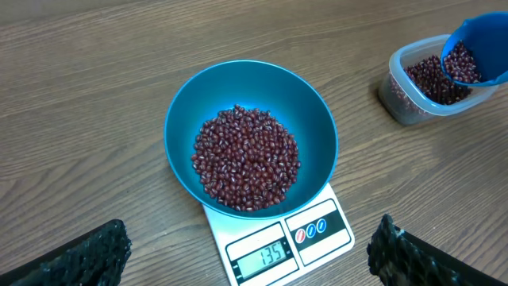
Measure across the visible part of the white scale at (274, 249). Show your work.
True span ≈ 15.5 cm
Edges: (219, 250), (349, 226)
Span in pixels = sqrt((349 - 219)^2 + (250 - 226)^2) = 132 px
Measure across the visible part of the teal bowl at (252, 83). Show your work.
True span ≈ 16.4 cm
Edges: (164, 139), (337, 139)
Span in pixels = 337 - 164 = 173 px
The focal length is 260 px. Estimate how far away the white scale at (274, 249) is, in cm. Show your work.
Distance from the camera = focal length * true span / span in pixels = 260 * 15.5 / 132 = 30.5 cm
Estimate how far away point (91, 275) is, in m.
0.078
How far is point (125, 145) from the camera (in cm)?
32.5
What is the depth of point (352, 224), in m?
0.326
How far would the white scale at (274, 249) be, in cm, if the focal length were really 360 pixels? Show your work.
Distance from the camera = focal length * true span / span in pixels = 360 * 15.5 / 132 = 42.3 cm
